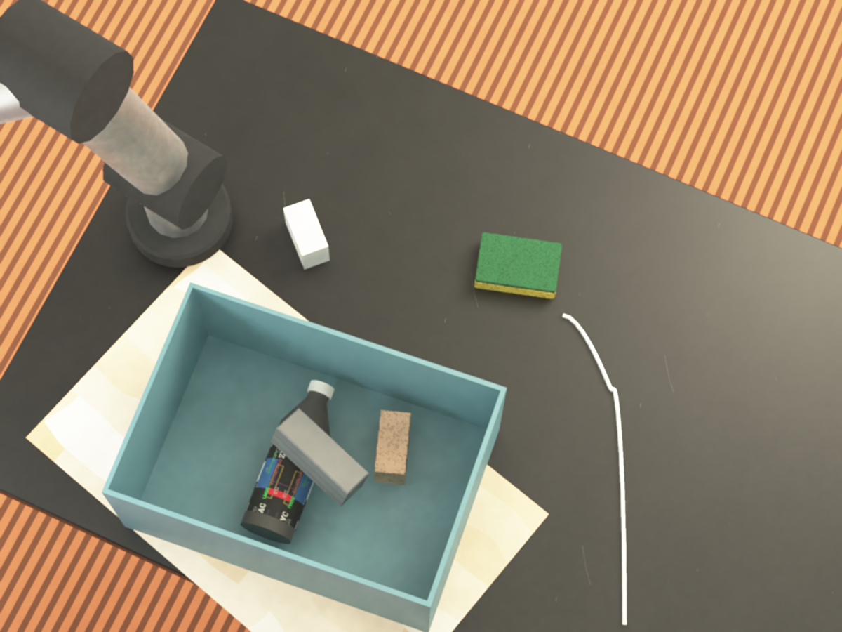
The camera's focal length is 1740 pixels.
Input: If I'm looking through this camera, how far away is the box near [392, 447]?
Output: 203 centimetres.
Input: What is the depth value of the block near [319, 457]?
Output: 197 centimetres.
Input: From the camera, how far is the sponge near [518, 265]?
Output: 214 centimetres.
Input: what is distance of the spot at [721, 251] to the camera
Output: 218 centimetres.
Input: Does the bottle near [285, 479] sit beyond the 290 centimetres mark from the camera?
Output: No.
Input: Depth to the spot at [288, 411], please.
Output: 210 centimetres.
